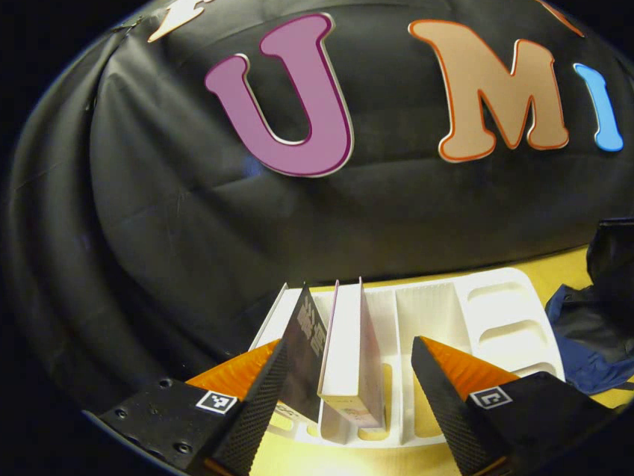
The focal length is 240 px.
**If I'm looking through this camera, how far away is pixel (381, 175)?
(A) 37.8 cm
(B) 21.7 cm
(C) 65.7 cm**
(A)

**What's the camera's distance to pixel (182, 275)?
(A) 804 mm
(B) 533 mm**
(B)

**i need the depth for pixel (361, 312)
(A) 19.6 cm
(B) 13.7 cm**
(A)

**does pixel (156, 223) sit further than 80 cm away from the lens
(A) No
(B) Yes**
(A)

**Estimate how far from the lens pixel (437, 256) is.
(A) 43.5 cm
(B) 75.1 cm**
(A)

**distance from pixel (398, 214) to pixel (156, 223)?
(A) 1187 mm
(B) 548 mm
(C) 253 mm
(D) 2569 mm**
(B)

